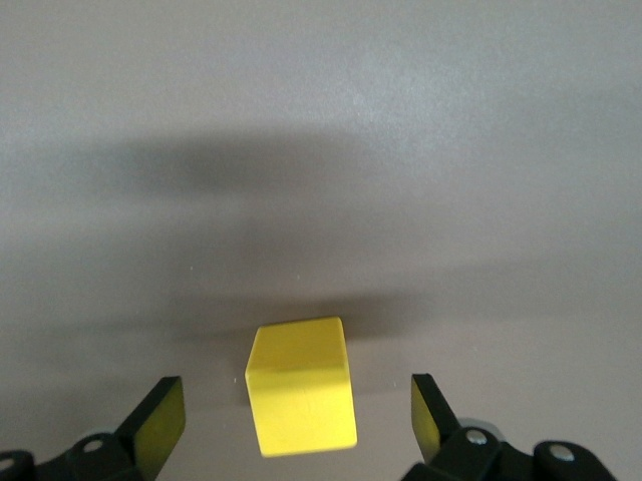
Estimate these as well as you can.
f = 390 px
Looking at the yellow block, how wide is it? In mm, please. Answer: 48 millimetres
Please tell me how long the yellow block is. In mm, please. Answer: 67 millimetres
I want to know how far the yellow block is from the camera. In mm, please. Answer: 183 millimetres
